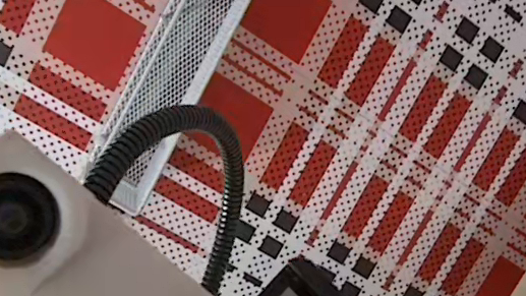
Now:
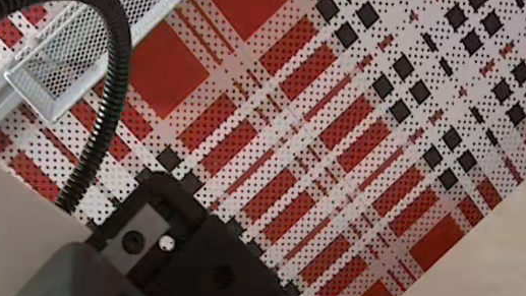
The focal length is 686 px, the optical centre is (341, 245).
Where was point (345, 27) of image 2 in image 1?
[395, 12]
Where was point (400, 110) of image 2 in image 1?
[476, 76]
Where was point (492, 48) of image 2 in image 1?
out of view
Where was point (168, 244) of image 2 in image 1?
moved
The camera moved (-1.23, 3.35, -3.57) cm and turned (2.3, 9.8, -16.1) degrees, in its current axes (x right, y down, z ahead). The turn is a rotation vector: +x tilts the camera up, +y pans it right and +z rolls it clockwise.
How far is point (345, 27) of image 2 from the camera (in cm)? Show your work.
Same point in image 1: (395, 12)
Lens distortion: small, but non-square pixels can throw off triangulation
Depth ≈ 74.4 cm
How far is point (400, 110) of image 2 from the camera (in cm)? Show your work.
Same point in image 1: (476, 76)
Lens distortion: small, but non-square pixels can throw off triangulation
Depth ≈ 78.8 cm
